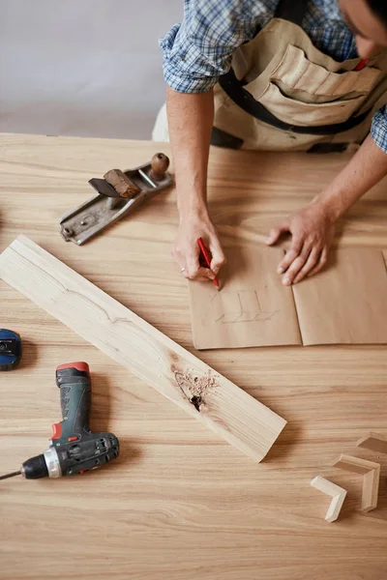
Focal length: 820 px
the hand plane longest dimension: 0.23 m.
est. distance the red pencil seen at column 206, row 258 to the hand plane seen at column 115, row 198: 0.20 m.
